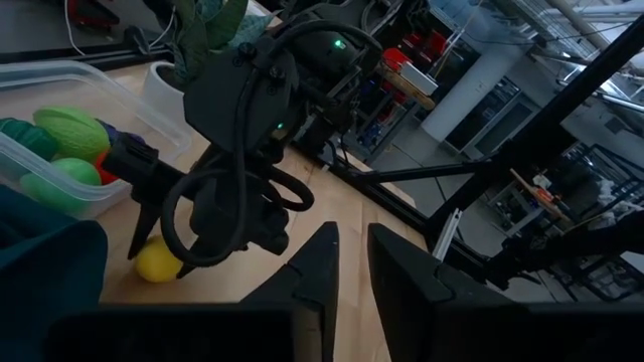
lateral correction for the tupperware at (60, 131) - Left: 28 centimetres.
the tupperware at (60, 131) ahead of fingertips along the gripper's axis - 23 centimetres.
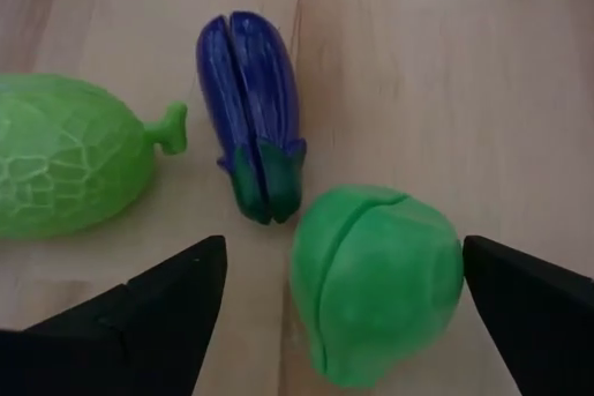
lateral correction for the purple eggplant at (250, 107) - Left: 3 centimetres.
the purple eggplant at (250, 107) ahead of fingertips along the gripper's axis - 3 centimetres.
